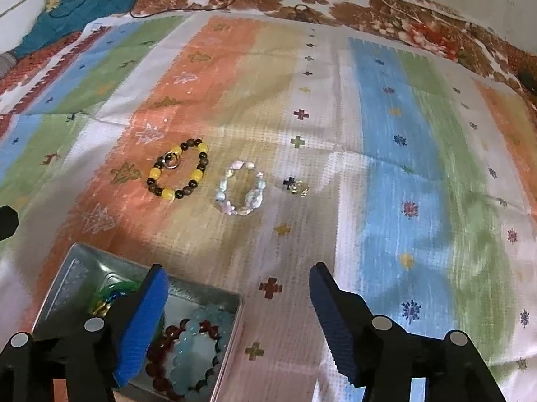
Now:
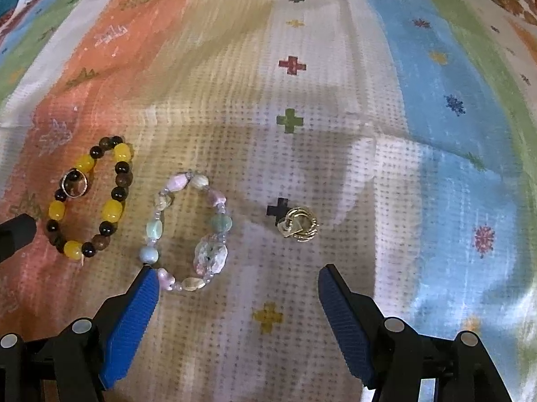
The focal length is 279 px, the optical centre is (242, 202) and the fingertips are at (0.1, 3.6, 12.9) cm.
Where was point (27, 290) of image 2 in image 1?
[124, 217]
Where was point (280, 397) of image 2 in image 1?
[288, 271]
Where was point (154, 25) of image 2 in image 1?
[216, 78]
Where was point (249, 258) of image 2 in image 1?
[273, 202]
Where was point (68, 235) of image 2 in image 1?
[163, 186]
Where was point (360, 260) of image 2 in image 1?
[330, 208]
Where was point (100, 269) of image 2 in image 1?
[185, 204]
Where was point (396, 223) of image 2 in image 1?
[351, 192]
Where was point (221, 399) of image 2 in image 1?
[254, 273]
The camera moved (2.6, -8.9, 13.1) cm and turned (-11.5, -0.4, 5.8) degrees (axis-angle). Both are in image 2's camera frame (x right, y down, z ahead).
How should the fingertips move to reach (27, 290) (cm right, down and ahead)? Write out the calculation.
Same point in image 1: (124, 217)
Lens distortion: too large to triangulate
Depth by eye ≈ 14.4 cm
Right of the camera ≈ -15.1 cm
Down from the camera ≈ 6.2 cm
Offset = (right, down, depth) - fingertips = (-15.1, 6.2, 14.4) - (0.1, 3.6, 12.9) = (-15.2, 2.6, 1.5) cm
Between the fingers? no
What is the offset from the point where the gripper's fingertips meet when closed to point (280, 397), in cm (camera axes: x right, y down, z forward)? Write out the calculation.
Same point in image 1: (288, 271)
Lens distortion: too large to triangulate
Depth by eye ≈ 11.3 cm
Right of the camera ≈ 1.9 cm
Down from the camera ≈ 9.7 cm
Offset = (right, down, depth) - fingertips = (1.9, 9.7, 11.3) - (0.1, 3.6, 12.9) = (1.8, 6.1, -1.6) cm
Between the fingers? no
